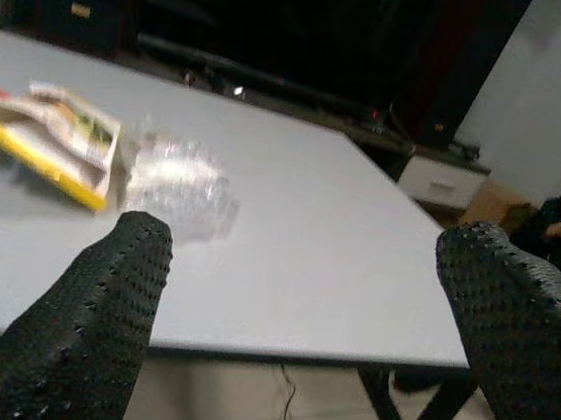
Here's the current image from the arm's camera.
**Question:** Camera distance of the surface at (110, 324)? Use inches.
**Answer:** Maybe 2.6 in.

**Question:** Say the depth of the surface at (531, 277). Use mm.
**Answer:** Roughly 73 mm.

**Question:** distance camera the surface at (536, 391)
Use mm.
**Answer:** Estimated at 68 mm.

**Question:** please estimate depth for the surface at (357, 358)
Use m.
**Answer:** Around 0.330 m.

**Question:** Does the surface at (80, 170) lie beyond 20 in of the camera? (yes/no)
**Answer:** No

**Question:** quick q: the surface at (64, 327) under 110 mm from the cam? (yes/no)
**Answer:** Yes

